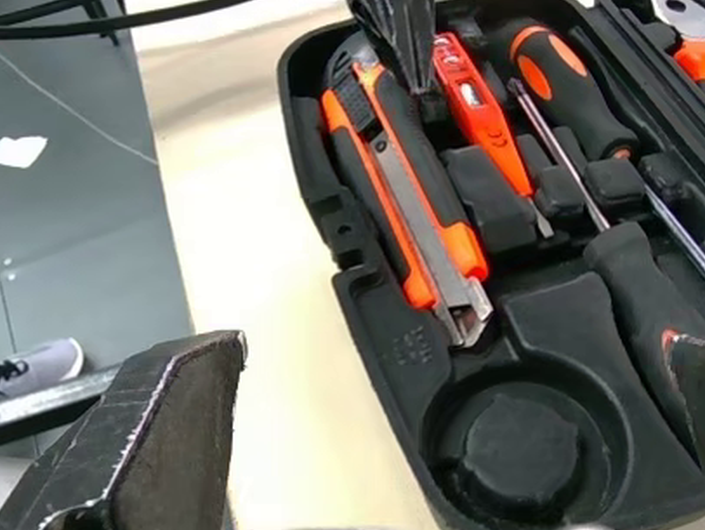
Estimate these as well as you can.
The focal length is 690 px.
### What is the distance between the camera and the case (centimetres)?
19.6 cm

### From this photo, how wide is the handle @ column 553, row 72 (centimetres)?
2.4 cm

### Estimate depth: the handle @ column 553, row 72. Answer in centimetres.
28.1 cm

